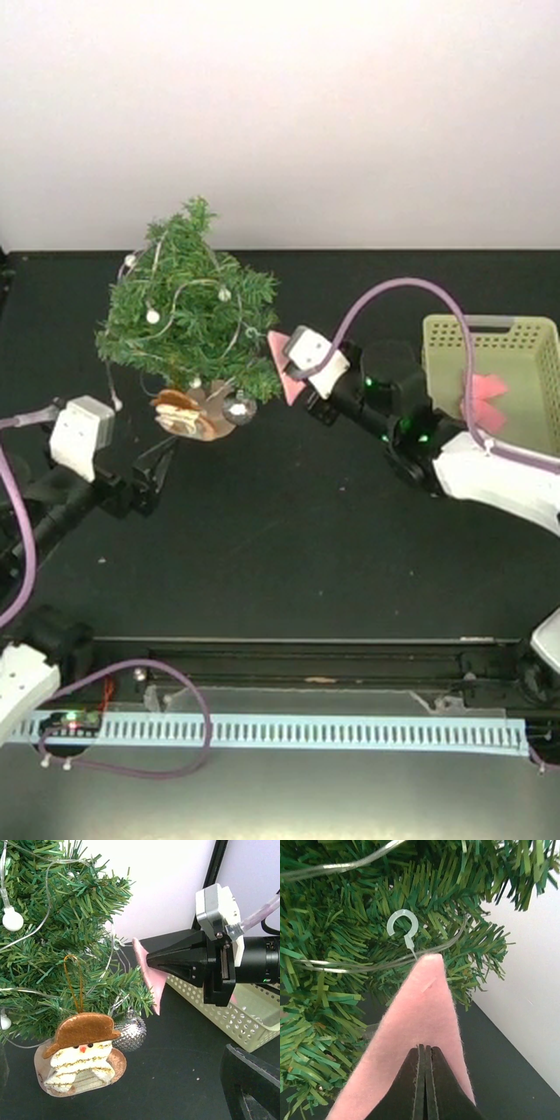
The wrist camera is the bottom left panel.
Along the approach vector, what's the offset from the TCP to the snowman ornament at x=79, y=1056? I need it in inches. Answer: 3.0 inches.
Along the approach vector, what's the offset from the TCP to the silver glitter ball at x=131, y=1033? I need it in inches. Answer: 5.3 inches.
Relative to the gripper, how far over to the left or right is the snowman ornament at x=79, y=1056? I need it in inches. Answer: 1.2 inches to the left.
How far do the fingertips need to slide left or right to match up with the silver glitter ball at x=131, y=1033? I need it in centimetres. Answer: 1.8 centimetres to the right.
